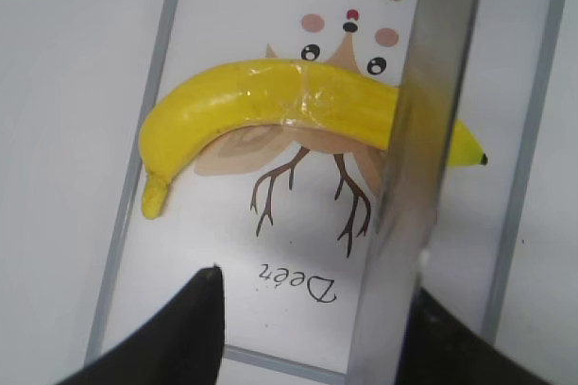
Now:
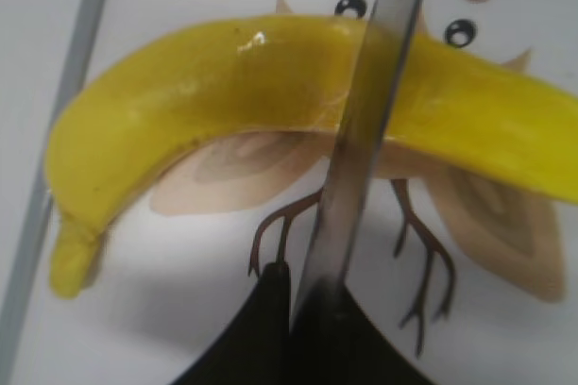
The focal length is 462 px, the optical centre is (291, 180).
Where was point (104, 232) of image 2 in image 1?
[169, 184]
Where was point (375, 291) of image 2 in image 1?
[324, 219]
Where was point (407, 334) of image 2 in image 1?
[342, 244]
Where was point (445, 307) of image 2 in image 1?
[364, 228]
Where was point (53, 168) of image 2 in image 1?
[146, 145]
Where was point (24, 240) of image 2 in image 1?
[125, 189]
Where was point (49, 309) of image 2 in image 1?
[139, 228]
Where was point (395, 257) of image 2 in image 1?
[335, 199]
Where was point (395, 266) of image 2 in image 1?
[335, 205]
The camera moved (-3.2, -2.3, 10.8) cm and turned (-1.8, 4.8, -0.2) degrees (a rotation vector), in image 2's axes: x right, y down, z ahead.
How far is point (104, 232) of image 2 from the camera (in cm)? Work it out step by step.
In image 1: (169, 184)
Lens distortion: small
Without the rotation = (169, 184) rotated by (1.8, -4.8, 0.2) degrees = (127, 169)
Parallax in y = 169 - 232 = -63 px
Pixels from centre = 169 - 180 = -11 px
Depth = (focal length * move down - pixels from centre * move ahead) / parallax = (462 * (-2.3) - (-11) * 10.8) / (-63) = (-1062.6 - (-118.8)) / (-63) = -943.8 / (-63) = 15.0 cm
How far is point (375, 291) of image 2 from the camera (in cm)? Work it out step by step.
In image 1: (324, 219)
Lens distortion: small
Without the rotation = (324, 219) rotated by (1.8, -4.8, 0.2) degrees = (285, 204)
Parallax in x = 285 - 375 = -90 px
Pixels from centre = 285 - 291 = -6 px
Depth = (focal length * move right - pixels from centre * move ahead) / parallax = (462 * (-3.2) - (-6) * 10.8) / (-90) = (-1478.4 - (-64.8)) / (-90) = -1413.6 / (-90) = 15.7 cm
